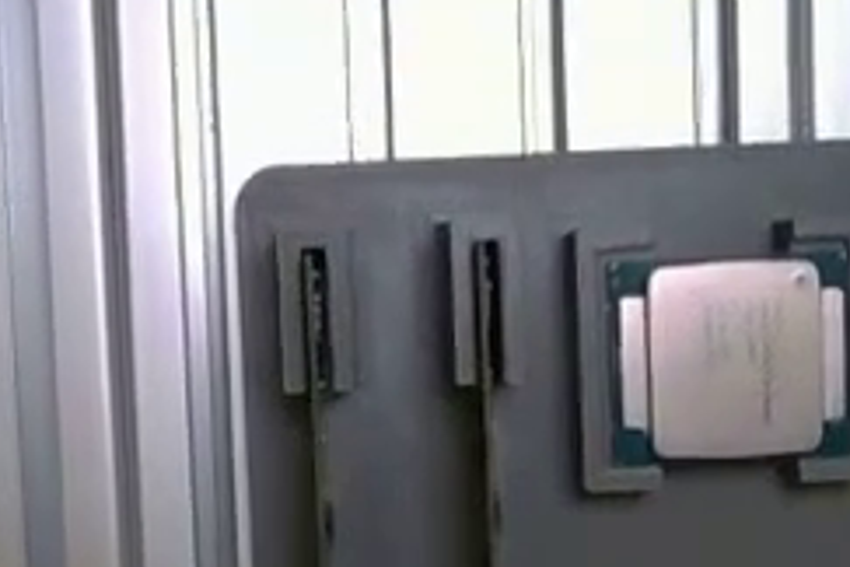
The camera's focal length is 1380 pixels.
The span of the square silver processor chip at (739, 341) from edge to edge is 3.9 centimeters.
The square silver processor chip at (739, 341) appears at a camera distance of 29.6 centimeters.
